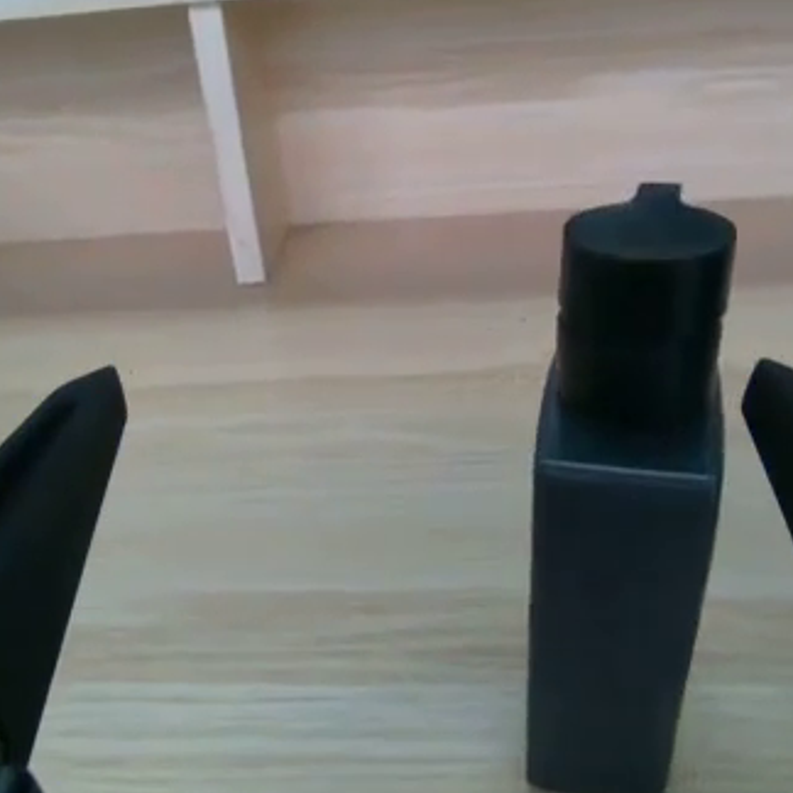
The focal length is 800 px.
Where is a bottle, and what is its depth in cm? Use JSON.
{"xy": [630, 593], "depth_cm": 15.4}
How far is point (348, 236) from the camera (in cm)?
51.6
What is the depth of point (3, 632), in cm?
8.2
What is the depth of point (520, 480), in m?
0.289
